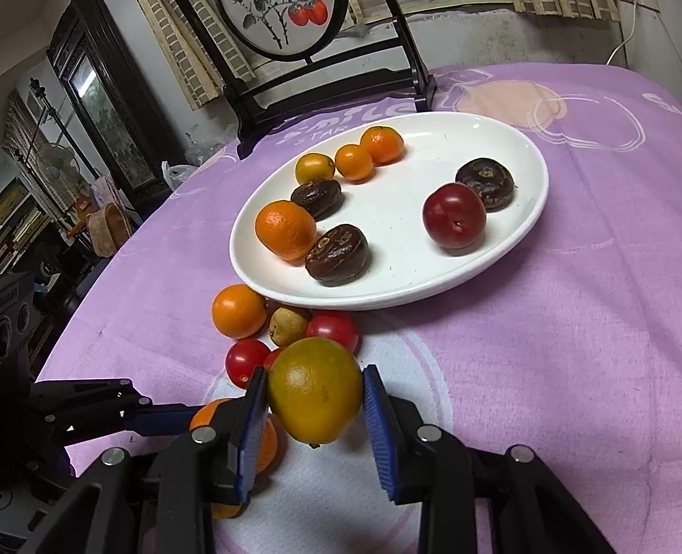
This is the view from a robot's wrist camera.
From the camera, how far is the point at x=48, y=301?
Around 224.8 cm.

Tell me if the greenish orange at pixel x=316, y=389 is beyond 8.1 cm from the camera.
Yep.

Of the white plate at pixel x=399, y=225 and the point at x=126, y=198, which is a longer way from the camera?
The point at x=126, y=198.

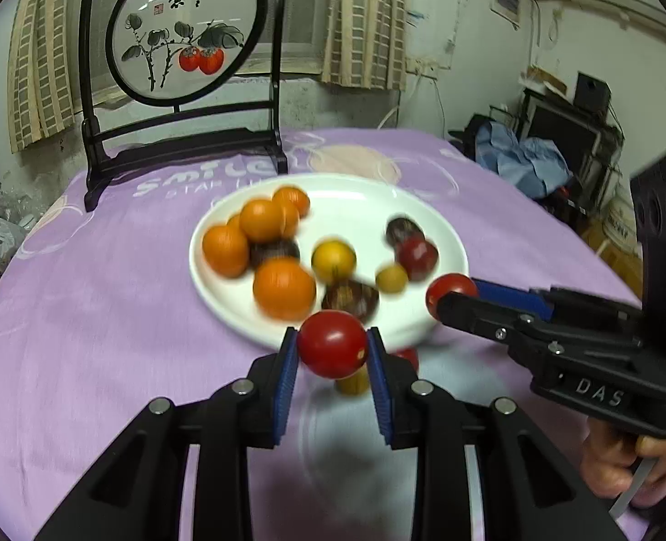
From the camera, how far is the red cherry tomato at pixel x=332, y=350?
Around 10.5 cm.

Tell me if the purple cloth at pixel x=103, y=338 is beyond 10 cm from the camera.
Yep.

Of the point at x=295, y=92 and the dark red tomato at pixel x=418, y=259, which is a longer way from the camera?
The point at x=295, y=92.

